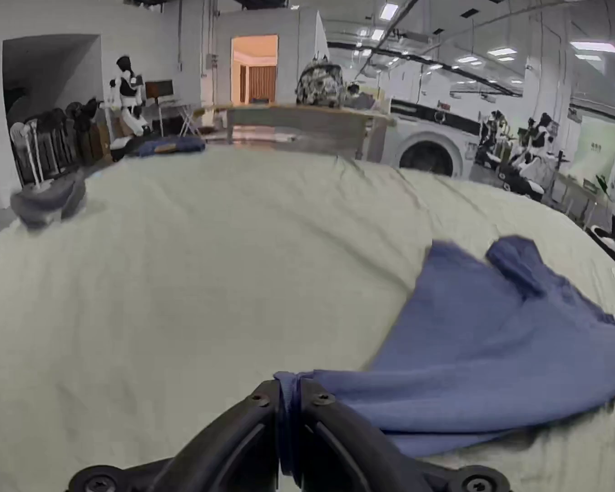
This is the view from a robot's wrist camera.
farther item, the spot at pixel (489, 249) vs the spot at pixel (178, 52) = spot at pixel (178, 52)
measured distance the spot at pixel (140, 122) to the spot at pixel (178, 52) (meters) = 3.20
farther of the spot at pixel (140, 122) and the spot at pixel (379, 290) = spot at pixel (140, 122)
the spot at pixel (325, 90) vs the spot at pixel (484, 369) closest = spot at pixel (484, 369)
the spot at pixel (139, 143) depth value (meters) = 2.84
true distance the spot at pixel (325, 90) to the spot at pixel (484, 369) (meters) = 1.40
